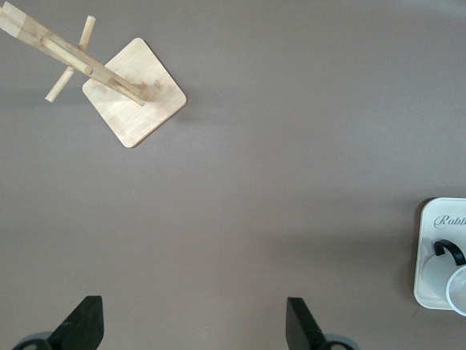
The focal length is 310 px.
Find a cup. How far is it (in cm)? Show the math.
Position in the image: (446, 269)
Edge pixels: (445, 240), (445, 301)
Apparent size = 301 - 240 = 61 px
Physical size ≈ 10.7 cm
Distance = focal length · physical size / apparent size = 310 · 10.7 / 61 = 54.4 cm
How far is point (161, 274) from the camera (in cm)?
67.0
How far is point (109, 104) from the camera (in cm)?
63.5
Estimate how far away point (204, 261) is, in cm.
65.7
